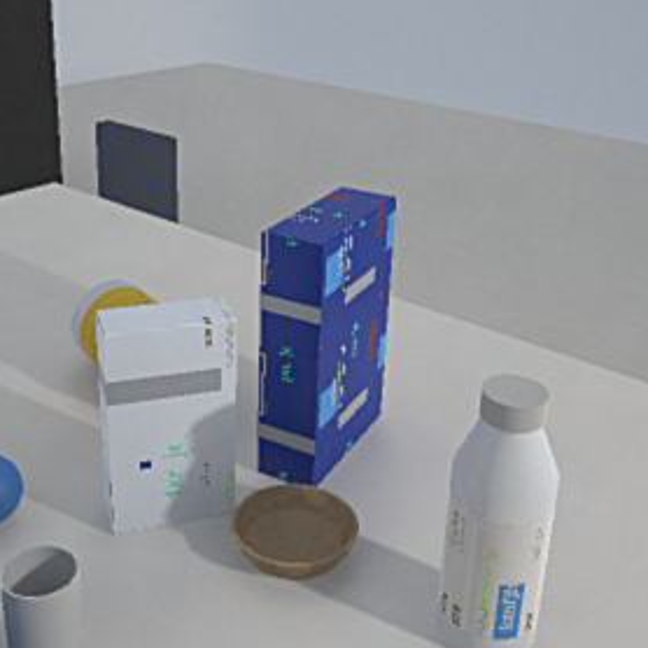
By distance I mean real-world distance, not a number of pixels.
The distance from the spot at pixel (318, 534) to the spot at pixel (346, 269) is 152 millimeters.
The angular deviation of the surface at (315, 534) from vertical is 90 degrees.
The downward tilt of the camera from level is 26 degrees.
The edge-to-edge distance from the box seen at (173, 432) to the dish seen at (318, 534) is 9 millimeters.
